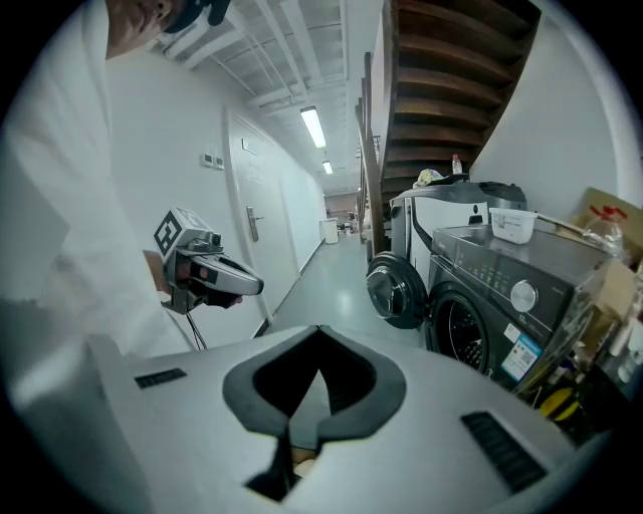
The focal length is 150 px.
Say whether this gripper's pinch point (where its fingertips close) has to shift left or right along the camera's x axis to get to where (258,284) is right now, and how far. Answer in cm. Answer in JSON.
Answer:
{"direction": "left", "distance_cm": 8.1}

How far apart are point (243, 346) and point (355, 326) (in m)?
1.323

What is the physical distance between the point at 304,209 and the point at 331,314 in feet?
6.572

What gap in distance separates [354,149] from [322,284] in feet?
9.575

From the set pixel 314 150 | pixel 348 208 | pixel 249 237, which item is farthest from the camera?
pixel 348 208

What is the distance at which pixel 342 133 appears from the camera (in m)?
2.439

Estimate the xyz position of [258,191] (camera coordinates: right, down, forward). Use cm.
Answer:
(-64.4, -65.5, 141.7)

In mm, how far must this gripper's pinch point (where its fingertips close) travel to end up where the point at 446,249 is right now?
597

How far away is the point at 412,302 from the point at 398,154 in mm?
1480

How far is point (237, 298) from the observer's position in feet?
0.751

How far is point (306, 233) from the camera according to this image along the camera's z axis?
2818mm

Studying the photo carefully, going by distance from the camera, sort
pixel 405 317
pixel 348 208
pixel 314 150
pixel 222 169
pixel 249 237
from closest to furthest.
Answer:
1. pixel 405 317
2. pixel 222 169
3. pixel 249 237
4. pixel 314 150
5. pixel 348 208

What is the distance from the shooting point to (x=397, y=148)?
1.285m

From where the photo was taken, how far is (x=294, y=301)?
1773mm

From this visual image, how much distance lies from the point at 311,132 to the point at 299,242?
193.0 centimetres

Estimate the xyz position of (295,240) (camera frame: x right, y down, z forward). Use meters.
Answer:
(-0.400, -0.230, 2.301)

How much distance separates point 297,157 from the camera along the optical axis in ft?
8.613

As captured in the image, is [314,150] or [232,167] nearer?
[232,167]

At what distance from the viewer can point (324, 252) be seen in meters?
3.678

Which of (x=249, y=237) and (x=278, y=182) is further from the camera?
(x=278, y=182)

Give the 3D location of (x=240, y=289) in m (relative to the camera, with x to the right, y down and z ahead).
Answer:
(-0.111, 0.047, 0.190)

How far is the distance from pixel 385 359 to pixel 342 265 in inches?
107.10

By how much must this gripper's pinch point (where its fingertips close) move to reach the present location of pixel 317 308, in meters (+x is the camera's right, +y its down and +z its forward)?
(-0.036, 0.521, 1.475)

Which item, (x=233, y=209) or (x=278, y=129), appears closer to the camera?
(x=233, y=209)

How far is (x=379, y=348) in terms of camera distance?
0.231 ft

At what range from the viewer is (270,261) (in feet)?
5.147

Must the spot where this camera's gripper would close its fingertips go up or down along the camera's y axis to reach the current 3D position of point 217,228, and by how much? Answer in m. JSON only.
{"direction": "up", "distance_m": 0.235}
